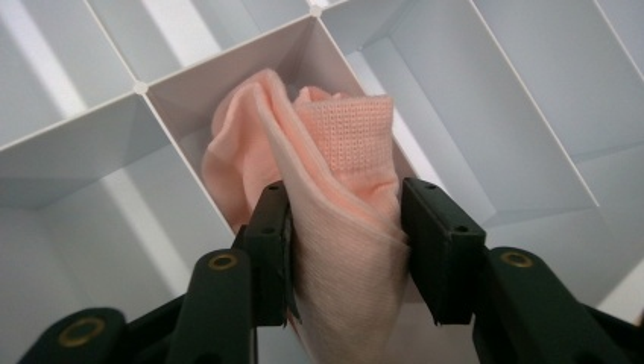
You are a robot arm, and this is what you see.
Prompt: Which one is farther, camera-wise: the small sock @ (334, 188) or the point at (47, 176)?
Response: the point at (47, 176)

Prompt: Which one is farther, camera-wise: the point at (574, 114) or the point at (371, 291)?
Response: the point at (574, 114)

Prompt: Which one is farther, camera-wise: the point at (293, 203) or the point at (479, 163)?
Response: the point at (479, 163)

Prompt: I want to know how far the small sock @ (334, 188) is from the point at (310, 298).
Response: 2.6 centimeters

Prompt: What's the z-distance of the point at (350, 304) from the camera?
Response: 7.3 centimeters

